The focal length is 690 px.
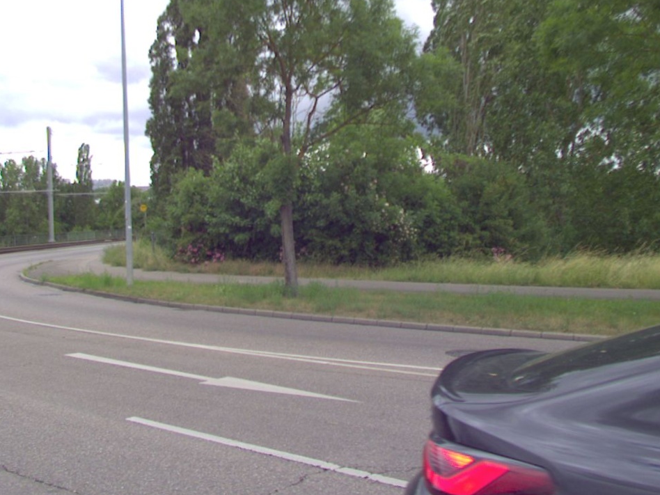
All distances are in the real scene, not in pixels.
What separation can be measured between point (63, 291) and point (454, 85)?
13899 millimetres

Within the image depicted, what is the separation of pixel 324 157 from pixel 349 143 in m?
2.56

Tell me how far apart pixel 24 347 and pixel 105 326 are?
3.03 meters

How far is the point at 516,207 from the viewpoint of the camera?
27.0 metres

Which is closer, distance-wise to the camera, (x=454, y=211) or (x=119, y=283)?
(x=119, y=283)

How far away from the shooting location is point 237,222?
81.8 feet

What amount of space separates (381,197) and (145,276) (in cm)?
955

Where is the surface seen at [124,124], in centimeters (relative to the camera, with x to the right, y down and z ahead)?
(-631, -366, 2071)

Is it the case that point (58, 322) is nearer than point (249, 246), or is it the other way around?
point (58, 322)

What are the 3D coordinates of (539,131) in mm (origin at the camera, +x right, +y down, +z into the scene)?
(11344, -6181, 39419)

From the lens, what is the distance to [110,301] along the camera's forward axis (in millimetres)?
19109

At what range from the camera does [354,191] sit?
24.1 metres

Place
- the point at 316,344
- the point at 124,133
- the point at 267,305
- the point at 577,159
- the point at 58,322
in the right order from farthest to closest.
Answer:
the point at 577,159 > the point at 124,133 > the point at 267,305 > the point at 58,322 > the point at 316,344

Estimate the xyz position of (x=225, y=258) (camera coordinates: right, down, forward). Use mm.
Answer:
(-4216, 450, 27620)

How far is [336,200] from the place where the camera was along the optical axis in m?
24.0

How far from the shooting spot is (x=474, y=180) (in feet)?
89.3

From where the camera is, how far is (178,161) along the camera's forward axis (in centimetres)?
4541

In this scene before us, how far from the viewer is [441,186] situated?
88.7ft

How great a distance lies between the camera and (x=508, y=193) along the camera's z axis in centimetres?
2798

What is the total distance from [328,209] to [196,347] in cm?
1417

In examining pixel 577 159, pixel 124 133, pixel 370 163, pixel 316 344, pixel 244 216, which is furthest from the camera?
pixel 577 159

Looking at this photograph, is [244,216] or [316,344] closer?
[316,344]

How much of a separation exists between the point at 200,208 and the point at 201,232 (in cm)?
138
